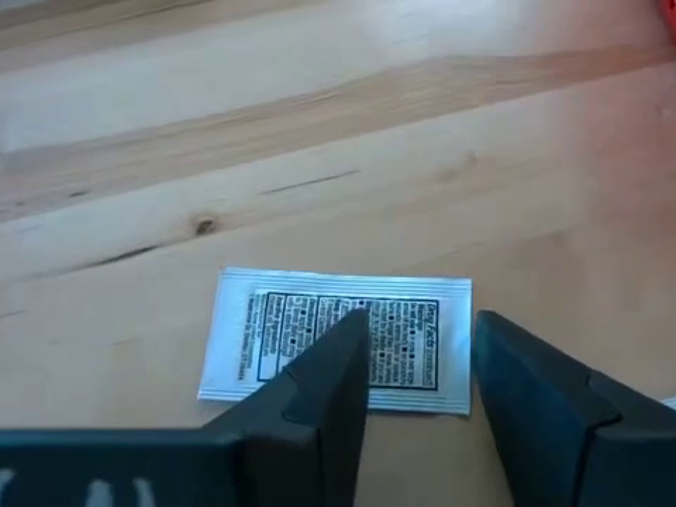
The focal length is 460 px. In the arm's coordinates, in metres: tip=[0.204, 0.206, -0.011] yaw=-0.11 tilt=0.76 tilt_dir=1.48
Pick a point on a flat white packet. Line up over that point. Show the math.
Flat white packet: pixel (403, 344)
Where the gripper would land: (428, 338)
Error right in the picture ≈ -0.006 m
Error up in the picture ≈ -0.002 m
Picture right, in the arm's axes = (cos(yaw), sin(yaw)) = (cos(-0.11), sin(-0.11)) = (0.994, -0.110)
Picture up, in the arm's axes = (-sin(yaw), cos(yaw)) = (0.110, 0.994)
Move = error right × picture right + error up × picture up = -0.006 × (0.994, -0.110) + (-0.002) × (0.110, 0.994) = (-0.006, -0.001) m
New position = tip + move = (0.204, 0.206) + (-0.006, -0.001) = (0.198, 0.205) m
Length of the move = √((-0.006)² + (-0.001)²) = 0.006 m
Lined up before moving (within 0.02 m)? 0.006 < 0.02, so yes
